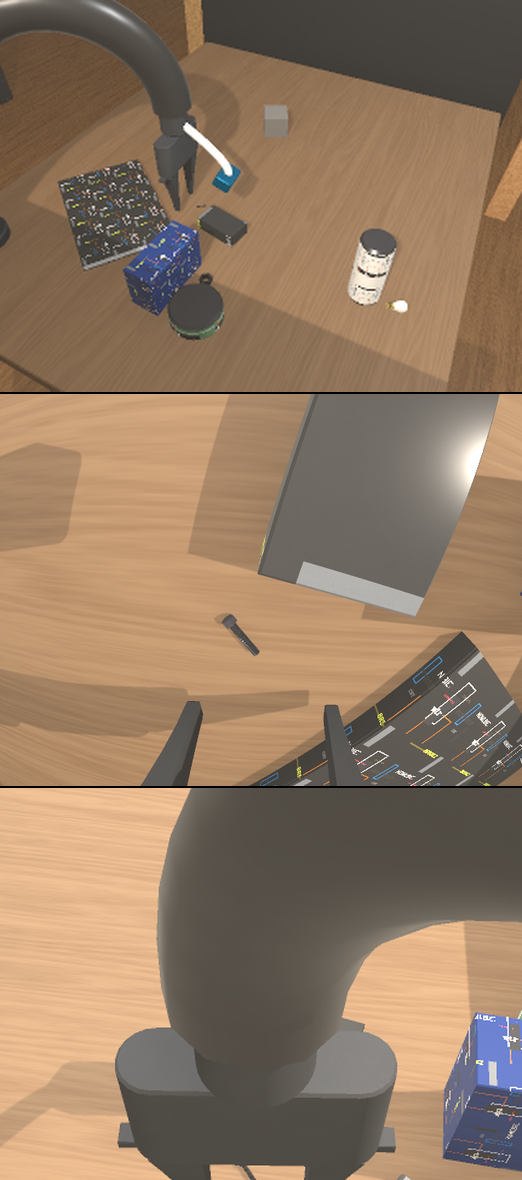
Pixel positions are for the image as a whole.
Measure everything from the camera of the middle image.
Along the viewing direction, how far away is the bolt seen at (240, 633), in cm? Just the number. 10.7
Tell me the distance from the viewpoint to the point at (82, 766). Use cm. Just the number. 16.4
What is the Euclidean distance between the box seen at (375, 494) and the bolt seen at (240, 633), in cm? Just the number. 6.7
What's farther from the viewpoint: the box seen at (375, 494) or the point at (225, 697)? point at (225, 697)
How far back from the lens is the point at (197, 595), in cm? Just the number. 10.5
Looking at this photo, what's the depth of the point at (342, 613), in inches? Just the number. 4.2
